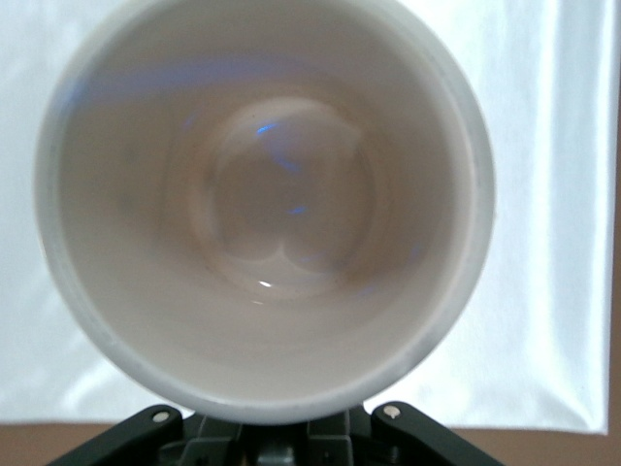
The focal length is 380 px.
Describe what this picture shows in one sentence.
A close view looking down into a round, pale, cup-like container in front of a black gripper, with a shiny white sheet on a brown surface behind it.
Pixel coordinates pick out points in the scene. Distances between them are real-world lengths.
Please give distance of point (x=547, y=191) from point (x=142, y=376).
27.4cm
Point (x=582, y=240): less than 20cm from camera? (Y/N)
N
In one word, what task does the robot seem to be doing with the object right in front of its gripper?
Grasping
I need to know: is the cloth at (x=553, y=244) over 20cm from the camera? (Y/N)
Y
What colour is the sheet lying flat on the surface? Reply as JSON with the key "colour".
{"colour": "white"}
